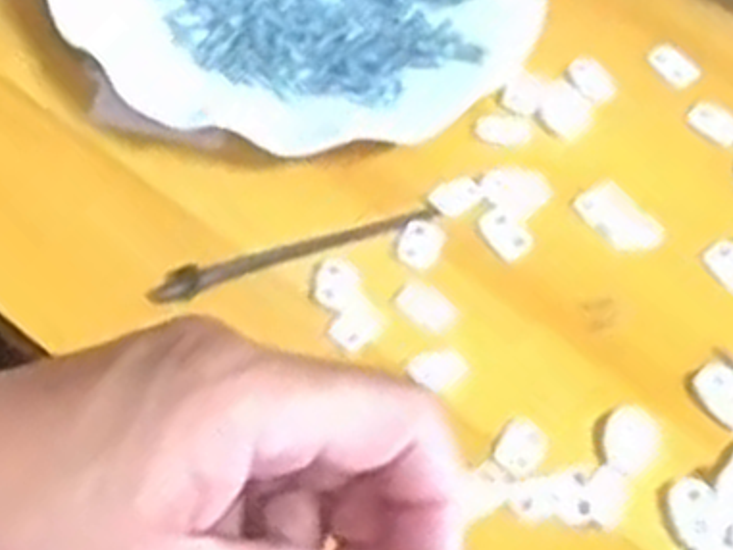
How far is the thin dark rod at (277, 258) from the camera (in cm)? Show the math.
Opposite edges: (148, 297), (429, 204)
True span ≈ 10.1 cm
Span in the image = √((429 - 148)² + (297 - 204)²) = 296 px
Focal length ≈ 1530 px
Distance from the camera = focal length × true span / span in the image = 1530 × 10.1 / 296 = 52.2 cm
